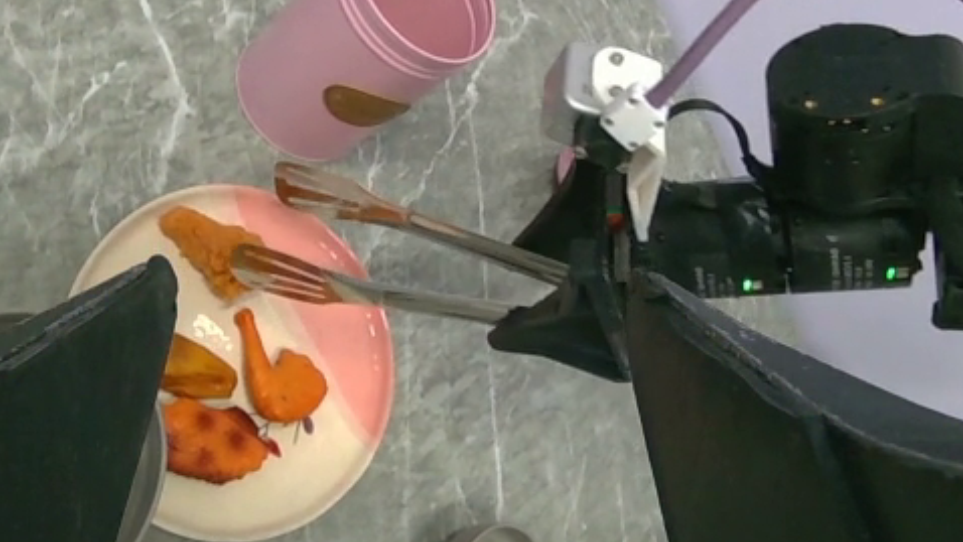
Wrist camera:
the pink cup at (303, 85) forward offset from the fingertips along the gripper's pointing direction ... 28.3 cm
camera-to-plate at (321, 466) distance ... 47.8 cm
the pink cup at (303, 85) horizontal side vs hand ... Left
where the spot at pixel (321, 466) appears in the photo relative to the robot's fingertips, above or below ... Below
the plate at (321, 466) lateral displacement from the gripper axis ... 6.0 cm to the left
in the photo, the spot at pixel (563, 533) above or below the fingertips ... Below
